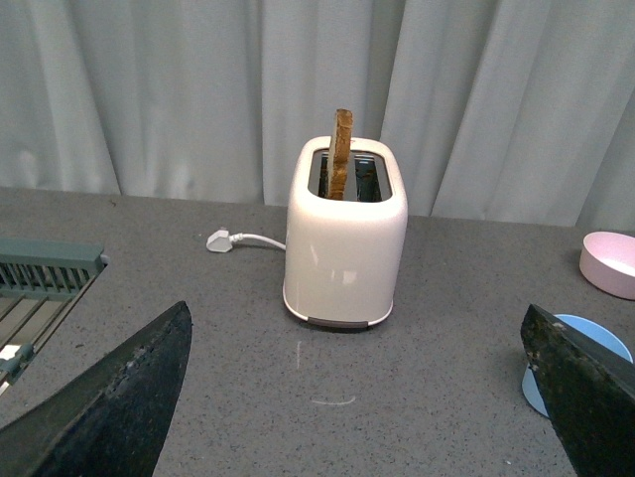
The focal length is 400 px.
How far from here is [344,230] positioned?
0.398 metres

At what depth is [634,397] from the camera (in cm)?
6.8

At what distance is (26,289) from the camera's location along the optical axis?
0.585 m

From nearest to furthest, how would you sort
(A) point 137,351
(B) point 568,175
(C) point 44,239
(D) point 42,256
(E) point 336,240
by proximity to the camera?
(A) point 137,351 → (E) point 336,240 → (D) point 42,256 → (C) point 44,239 → (B) point 568,175

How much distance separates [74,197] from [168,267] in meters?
0.316

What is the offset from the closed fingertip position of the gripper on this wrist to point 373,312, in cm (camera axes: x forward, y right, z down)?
(35.8, 5.5, 6.1)

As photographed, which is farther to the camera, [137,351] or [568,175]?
[568,175]

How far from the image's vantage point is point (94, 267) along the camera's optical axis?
0.568 meters

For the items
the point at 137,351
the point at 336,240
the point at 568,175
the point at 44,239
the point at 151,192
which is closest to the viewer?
the point at 137,351

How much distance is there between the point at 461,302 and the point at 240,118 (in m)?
0.449

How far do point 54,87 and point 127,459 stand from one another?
74.6cm

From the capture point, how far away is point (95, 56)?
0.619 metres

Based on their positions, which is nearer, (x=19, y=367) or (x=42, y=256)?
(x=19, y=367)

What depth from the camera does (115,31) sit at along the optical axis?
0.596 meters

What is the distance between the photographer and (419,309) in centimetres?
51.6

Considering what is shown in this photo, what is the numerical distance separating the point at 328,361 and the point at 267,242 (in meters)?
0.247

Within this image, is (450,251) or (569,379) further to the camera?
(450,251)

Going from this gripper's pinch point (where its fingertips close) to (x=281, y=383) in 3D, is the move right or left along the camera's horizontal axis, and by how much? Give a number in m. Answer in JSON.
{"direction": "left", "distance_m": 0.047}

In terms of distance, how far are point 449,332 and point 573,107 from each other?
41.0cm

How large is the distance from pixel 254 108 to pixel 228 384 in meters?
0.446

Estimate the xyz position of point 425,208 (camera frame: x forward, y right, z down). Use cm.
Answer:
(72.5, 19.8, -6.6)

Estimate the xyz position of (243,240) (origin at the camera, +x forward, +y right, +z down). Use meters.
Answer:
(0.627, -0.116, -0.005)

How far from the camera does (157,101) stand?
65.3 centimetres

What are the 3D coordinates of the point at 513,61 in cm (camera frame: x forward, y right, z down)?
(56.7, 28.4, -26.4)

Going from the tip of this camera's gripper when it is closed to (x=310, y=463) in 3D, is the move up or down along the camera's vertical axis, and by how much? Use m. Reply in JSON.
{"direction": "down", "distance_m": 0.173}

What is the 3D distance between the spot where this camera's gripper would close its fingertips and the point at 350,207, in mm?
299

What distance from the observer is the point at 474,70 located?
594 mm
